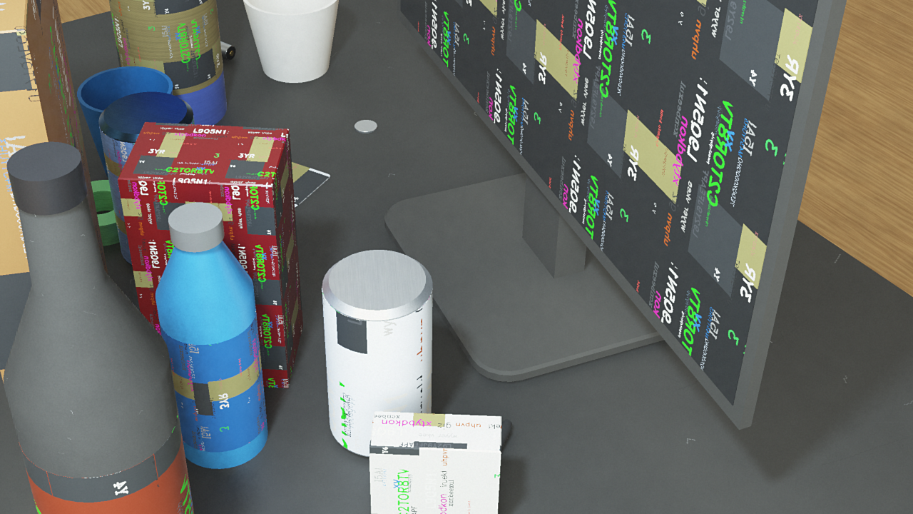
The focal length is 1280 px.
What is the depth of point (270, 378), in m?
0.856
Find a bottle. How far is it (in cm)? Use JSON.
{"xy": [212, 342], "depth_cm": 73.9}
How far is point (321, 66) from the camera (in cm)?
118.8
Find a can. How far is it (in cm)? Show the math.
Location: (376, 342)
Opposite edges: (326, 355), (431, 349)
Span in pixels = sqrt((431 - 326)^2 + (355 - 349)^2) = 105 px
Physical span ≈ 6.4 cm
Distance = focal length * physical span / span in pixels = 1280 * 6.4 / 105 = 78.0 cm
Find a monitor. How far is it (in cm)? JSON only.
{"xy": [632, 171], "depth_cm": 77.1}
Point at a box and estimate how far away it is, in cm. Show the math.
Location: (434, 463)
Opposite edges: (369, 462), (499, 462)
Span in pixels = 499 - 369 = 130 px
Physical span ≈ 7.5 cm
Distance = focal length * physical span / span in pixels = 1280 * 7.5 / 130 = 73.8 cm
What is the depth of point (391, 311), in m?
0.740
